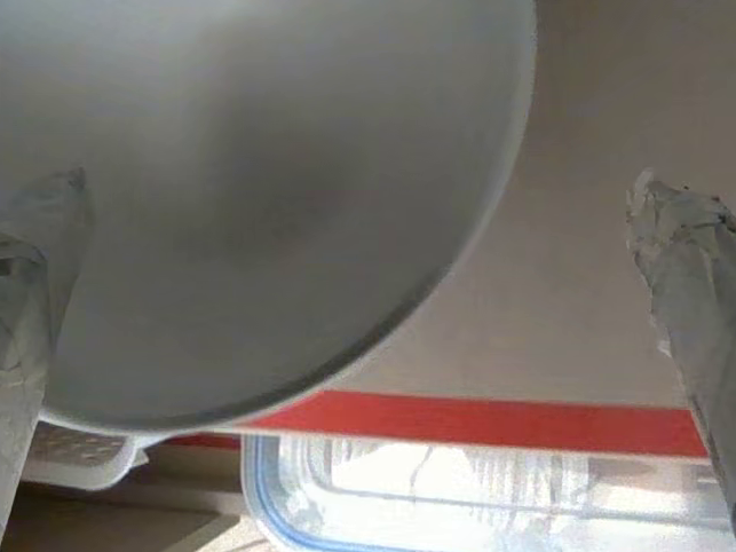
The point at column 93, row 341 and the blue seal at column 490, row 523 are 27 centimeters apart.
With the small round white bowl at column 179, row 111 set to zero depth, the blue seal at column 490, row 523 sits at 19 centimeters.
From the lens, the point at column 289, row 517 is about 36 centimeters away.
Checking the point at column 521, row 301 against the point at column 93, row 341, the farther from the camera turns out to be the point at column 521, row 301.
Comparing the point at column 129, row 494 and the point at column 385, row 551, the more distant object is the point at column 129, row 494.
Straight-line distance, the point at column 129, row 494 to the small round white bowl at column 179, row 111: 47 centimeters.
